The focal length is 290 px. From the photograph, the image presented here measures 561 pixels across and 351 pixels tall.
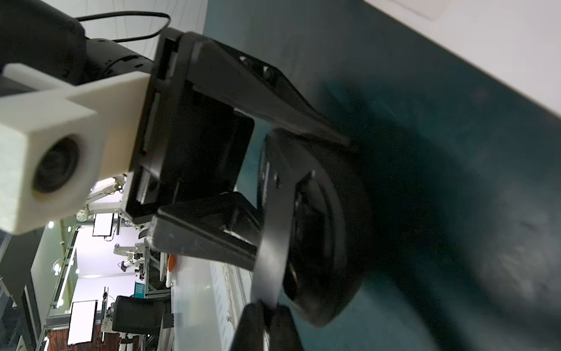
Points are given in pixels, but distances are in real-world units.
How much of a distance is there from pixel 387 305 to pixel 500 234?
0.157 ft

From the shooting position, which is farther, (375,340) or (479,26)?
(375,340)

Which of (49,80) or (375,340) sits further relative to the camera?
(375,340)

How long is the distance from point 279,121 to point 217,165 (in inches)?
2.53

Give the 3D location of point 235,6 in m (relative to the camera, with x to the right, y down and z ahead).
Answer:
(-0.054, -0.184, 0.324)

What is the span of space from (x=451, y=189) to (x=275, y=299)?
6.3 centimetres

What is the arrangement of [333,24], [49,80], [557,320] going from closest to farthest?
[557,320], [49,80], [333,24]

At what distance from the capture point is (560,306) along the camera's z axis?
0.07 meters

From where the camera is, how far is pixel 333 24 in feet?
0.49

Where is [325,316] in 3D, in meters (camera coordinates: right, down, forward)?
(0.014, 0.042, 0.098)

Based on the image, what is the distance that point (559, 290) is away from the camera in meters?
0.07

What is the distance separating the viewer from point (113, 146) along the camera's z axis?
0.415 ft

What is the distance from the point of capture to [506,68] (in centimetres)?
7.9

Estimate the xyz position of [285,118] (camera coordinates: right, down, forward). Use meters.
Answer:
(0.002, -0.022, 0.117)

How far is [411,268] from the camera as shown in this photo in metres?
0.11

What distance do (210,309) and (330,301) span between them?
0.973ft

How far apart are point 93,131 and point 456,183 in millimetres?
113

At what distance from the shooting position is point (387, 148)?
0.12 metres

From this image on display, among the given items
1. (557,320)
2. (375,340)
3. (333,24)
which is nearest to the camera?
(557,320)

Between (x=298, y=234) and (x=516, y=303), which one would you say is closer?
(x=516, y=303)

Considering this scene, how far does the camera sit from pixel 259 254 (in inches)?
3.95

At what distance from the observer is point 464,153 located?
0.300 feet

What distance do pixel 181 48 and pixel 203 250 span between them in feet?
0.28
